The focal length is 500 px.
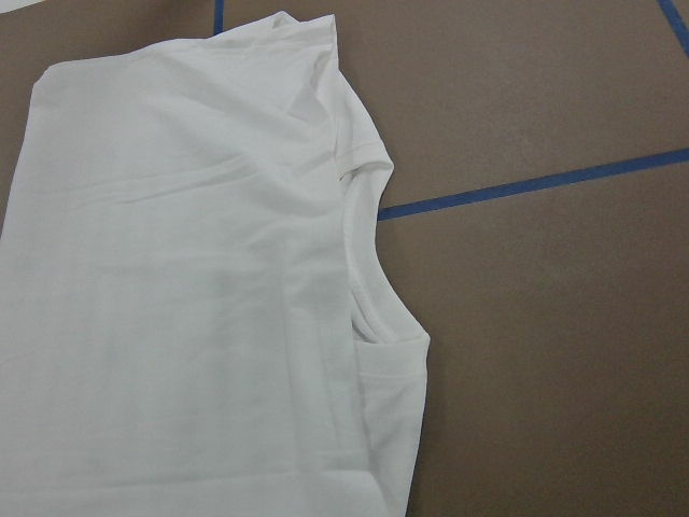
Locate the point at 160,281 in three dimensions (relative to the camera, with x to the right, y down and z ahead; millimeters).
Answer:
(-146, 20, 392)

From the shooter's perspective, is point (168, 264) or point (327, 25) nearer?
point (168, 264)

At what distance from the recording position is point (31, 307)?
40.8cm

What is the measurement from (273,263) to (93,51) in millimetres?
374

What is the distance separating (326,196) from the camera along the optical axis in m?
0.391

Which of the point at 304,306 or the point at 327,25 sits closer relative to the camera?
the point at 304,306

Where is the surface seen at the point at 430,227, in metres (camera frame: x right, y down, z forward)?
(0.062, -0.021, 0.366)

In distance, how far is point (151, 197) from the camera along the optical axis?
0.435 m

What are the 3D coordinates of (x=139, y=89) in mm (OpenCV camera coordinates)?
(-207, -168, 499)

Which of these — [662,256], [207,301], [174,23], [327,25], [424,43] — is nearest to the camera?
[662,256]

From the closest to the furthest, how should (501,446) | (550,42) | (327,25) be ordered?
(501,446) < (550,42) < (327,25)

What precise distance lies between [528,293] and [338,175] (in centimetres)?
17.0

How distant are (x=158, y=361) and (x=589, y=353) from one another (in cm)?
29.2

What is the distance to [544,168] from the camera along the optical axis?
1.202 ft

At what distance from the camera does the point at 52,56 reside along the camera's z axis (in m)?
0.567

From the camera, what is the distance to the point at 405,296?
1.139 feet

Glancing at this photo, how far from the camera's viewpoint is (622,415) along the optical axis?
28.7 centimetres

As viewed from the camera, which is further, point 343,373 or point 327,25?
point 327,25

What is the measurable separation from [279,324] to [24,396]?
204mm

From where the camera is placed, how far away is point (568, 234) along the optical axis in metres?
0.341

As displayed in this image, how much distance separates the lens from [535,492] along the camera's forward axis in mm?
280

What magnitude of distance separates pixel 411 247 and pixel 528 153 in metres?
0.114

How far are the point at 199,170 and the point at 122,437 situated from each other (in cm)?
22.3
